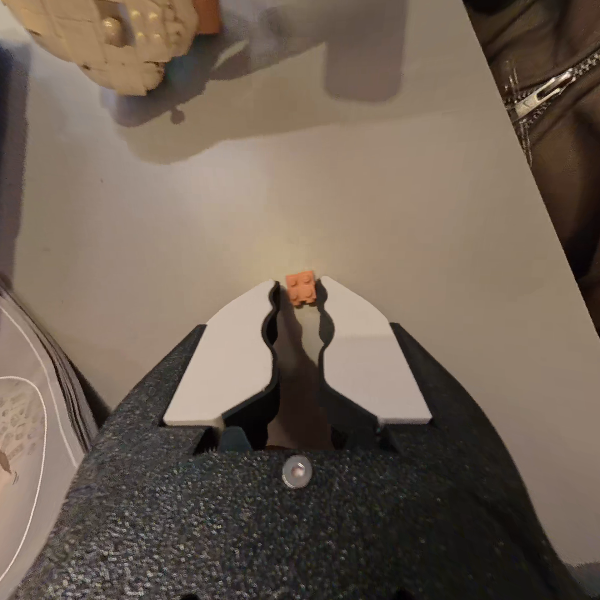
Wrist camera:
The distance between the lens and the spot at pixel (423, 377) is 7.3 cm.
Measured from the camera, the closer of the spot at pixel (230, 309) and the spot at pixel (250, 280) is the spot at pixel (230, 309).
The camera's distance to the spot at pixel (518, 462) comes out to 12.6 cm.
